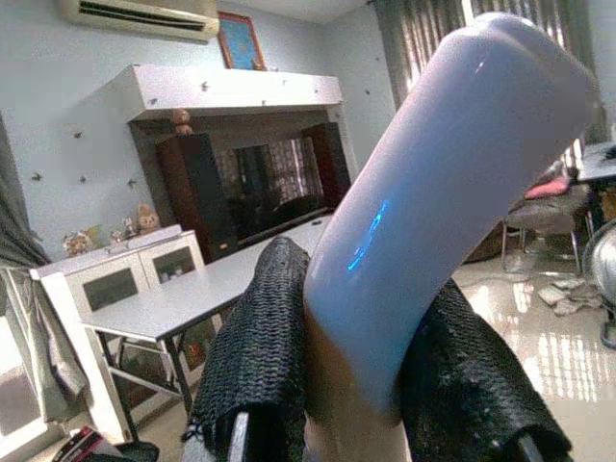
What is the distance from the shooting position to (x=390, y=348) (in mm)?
68

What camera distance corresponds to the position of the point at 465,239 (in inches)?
2.61

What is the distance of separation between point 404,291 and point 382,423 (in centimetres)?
2.6

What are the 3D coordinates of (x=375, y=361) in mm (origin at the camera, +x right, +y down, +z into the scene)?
(12, 24, 68)

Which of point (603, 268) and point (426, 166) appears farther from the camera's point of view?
point (603, 268)

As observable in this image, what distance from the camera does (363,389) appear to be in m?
0.069

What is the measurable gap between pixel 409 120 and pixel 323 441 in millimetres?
61

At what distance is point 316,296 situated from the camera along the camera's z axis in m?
0.069

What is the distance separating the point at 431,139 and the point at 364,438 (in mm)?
55

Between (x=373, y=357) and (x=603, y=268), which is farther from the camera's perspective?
(x=603, y=268)

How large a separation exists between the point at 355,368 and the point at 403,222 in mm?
27

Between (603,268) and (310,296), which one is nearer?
(310,296)

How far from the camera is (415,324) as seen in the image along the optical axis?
6.8cm

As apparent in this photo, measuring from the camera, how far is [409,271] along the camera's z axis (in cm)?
6.4

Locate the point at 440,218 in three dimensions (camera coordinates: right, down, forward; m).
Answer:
(0.021, -0.001, 0.063)

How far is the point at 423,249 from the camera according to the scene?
0.207 feet

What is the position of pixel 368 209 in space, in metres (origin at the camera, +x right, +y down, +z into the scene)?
(0.010, -0.003, 0.066)

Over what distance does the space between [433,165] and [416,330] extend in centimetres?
2.8

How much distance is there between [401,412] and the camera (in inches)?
2.79

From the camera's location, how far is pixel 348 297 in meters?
0.066

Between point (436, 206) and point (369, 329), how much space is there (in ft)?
0.078
